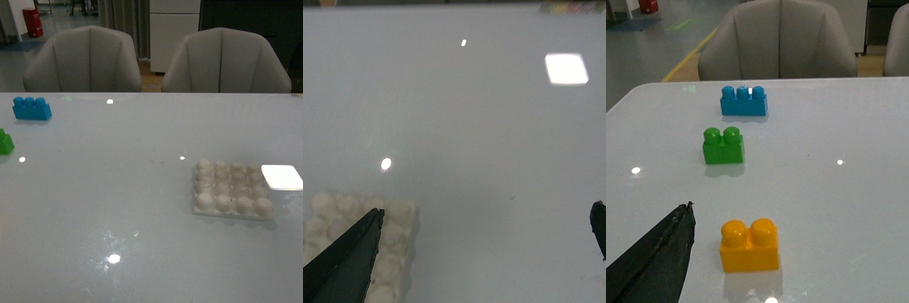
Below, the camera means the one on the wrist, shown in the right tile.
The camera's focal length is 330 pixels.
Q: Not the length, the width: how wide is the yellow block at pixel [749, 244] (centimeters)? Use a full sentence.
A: The yellow block at pixel [749, 244] measures 6.3 centimeters across.
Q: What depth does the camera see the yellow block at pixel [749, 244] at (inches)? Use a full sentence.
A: Looking through the camera, the yellow block at pixel [749, 244] is about 14.1 inches away.
